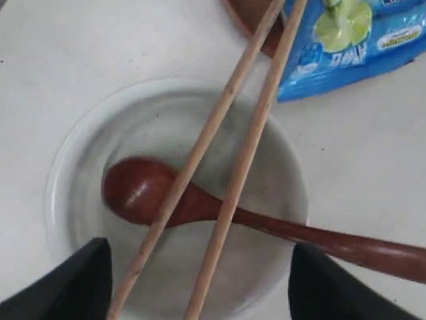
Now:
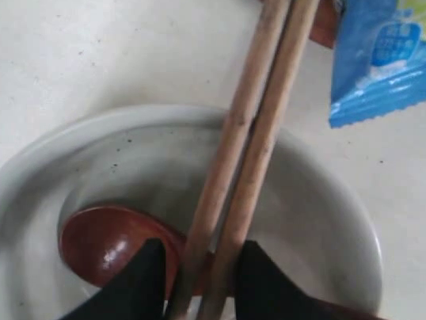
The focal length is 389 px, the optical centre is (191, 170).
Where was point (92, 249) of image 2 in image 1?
[126, 183]
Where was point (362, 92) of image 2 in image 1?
[295, 82]
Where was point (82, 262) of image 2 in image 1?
[119, 192]
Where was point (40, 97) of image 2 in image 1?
[102, 86]
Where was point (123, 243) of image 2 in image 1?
[147, 180]
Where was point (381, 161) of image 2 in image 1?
[321, 149]
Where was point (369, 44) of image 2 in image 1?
[297, 54]
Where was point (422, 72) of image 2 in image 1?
[328, 73]
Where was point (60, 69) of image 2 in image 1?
[117, 69]
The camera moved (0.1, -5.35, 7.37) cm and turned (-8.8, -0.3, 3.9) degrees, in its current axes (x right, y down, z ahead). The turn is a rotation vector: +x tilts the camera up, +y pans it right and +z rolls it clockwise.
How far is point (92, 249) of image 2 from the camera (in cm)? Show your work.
In image 1: (126, 183)
Lens distortion: small
Without the rotation = (126, 183) rotated by (8.8, 0.3, -3.9) degrees = (127, 127)
Shift in y = 127 - 249 = -122 px
Pixels from centre = 127 - 170 = -43 px
Depth = (focal length * move down - pixels from centre * move ahead) / shift = (389 * (-5.35) - (-43) * 7.37) / (-122) = (-2081.15 - (-316.91)) / (-122) = -1764.24 / (-122) = 14.5 cm
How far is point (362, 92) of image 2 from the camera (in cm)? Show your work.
In image 1: (295, 82)
Lens distortion: small
Without the rotation = (295, 82) rotated by (8.8, 0.3, -3.9) degrees = (294, 9)
Shift in y = 9 - 92 = -83 px
Pixels from centre = 9 - 170 = -161 px
Depth = (focal length * move down - pixels from centre * move ahead) / shift = (389 * (-5.35) - (-161) * 7.37) / (-83) = (-2081.15 - (-1186.57)) / (-83) = -894.58 / (-83) = 10.8 cm
